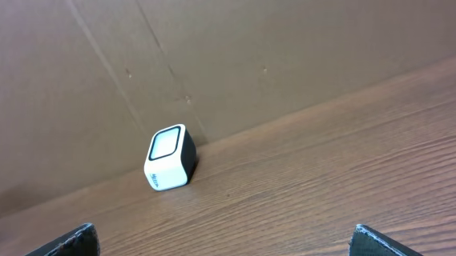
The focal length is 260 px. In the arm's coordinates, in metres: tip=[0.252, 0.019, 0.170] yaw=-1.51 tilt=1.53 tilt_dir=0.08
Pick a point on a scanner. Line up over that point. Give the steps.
Scanner: at (169, 157)
Spot straight below the gripper: below the picture
Offset right in the picture ≈ -0.173 m
Offset up in the picture ≈ 0.380 m
Picture right, in the arm's axes = (cos(yaw), sin(yaw)) = (cos(-1.51), sin(-1.51)) = (0.061, -0.998)
Picture up, in the arm's axes = (-sin(yaw), cos(yaw)) = (0.998, 0.061)
Move = offset right * picture right + offset up * picture up = -0.173 * (0.061, -0.998) + 0.380 * (0.998, 0.061) = (0.369, 0.196) m
Goal = tip + move = (0.252, 0.019) + (0.369, 0.196) = (0.621, 0.215) m
Distance to move = sqrt(0.369^2 + 0.196^2) = 0.418 m
Lined up before the move (within 0.02 m)? 0.418 >= 0.02, so no
